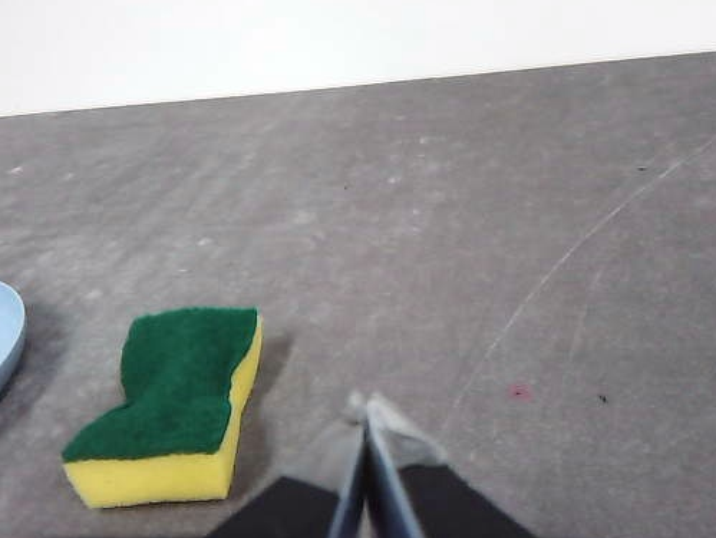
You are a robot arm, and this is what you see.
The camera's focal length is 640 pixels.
Question: please estimate depth for the surface at (x=495, y=336)
Answer: 13.3 in.

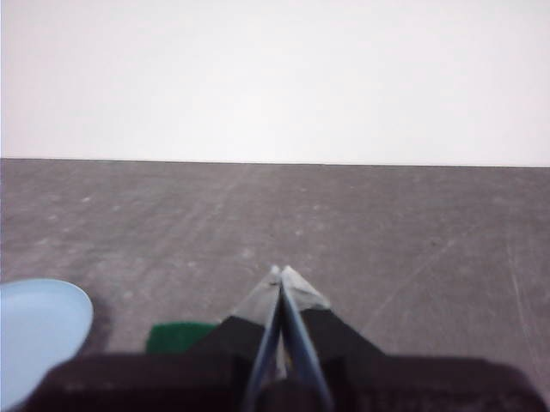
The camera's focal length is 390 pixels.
Question: please estimate depth for the surface at (x=497, y=233)
Answer: 21.3 in.

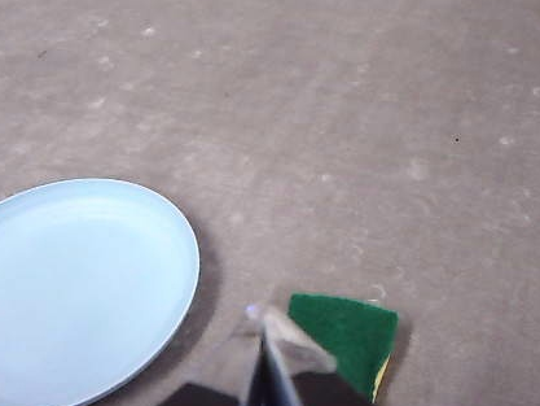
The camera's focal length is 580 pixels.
Question: please estimate depth for the surface at (x=310, y=116)
Answer: 21.8 in.

